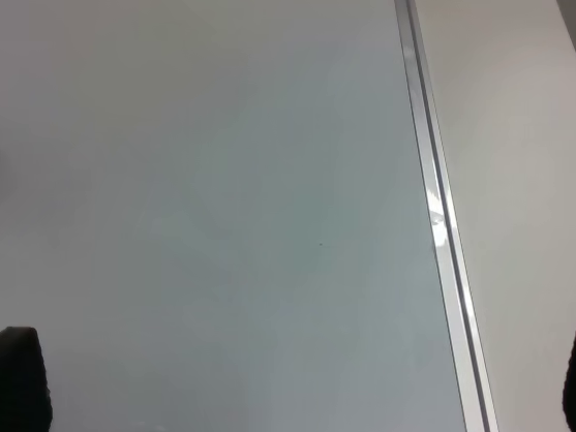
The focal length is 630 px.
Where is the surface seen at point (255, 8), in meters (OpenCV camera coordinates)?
(-0.029, -0.191, 0.585)

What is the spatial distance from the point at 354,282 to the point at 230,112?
17.7cm

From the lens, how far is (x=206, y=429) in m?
0.366

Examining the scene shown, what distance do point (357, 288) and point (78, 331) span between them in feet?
0.595

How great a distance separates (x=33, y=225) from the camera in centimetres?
44.1

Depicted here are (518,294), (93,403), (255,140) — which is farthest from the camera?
(255,140)

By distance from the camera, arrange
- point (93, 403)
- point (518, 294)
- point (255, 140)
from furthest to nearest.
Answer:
point (255, 140) > point (518, 294) > point (93, 403)

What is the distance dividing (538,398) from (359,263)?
5.45 inches

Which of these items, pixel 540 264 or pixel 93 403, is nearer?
pixel 93 403

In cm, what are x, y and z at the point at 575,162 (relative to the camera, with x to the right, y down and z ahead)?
(22.3, -4.1, 49.0)

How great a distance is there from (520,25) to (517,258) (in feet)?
0.862

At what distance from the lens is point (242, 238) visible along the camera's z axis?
17.35 inches

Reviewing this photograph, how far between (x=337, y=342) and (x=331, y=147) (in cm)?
16.1

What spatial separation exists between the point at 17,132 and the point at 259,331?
9.75 inches

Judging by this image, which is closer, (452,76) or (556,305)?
(556,305)

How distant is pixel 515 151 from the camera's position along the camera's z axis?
0.496 meters

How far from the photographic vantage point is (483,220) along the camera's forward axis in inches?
18.01

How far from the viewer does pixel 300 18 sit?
57.9cm

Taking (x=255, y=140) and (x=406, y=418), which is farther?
(x=255, y=140)

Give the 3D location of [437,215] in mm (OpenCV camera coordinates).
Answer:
(109, 0, 458)

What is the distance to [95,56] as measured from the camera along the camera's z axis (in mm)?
540

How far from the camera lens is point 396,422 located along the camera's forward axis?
0.372 m

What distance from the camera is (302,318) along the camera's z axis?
16.08 inches
